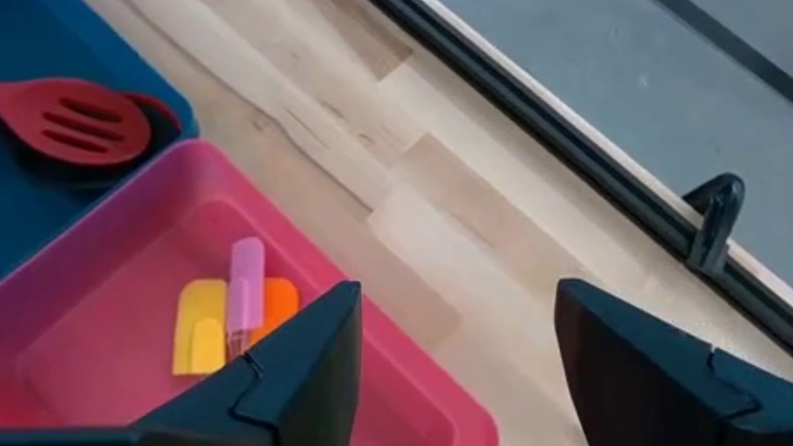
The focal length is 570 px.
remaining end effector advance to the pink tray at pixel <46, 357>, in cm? 20.0 centimeters
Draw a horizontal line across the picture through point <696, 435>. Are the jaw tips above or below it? above
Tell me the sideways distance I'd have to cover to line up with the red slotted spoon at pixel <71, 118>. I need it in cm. left: 23.5 centimeters
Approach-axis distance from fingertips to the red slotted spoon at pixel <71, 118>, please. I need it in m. 0.268 meters
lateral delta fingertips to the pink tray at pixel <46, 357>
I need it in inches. left: 9.5 inches
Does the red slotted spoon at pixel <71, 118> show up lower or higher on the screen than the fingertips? higher
